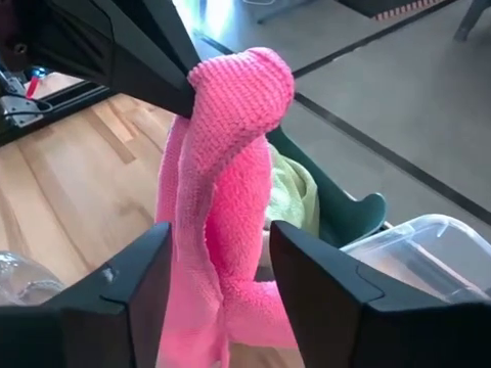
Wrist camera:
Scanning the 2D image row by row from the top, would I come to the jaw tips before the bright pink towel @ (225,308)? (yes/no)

yes

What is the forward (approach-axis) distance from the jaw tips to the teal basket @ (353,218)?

28.7 centimeters

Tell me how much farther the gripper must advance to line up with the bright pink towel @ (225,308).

1.2 centimeters

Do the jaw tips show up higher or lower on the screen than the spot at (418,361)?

higher

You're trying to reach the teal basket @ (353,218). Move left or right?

right

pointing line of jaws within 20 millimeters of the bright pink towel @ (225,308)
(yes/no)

no

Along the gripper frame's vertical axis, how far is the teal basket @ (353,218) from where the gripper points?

down by 13.8 centimeters

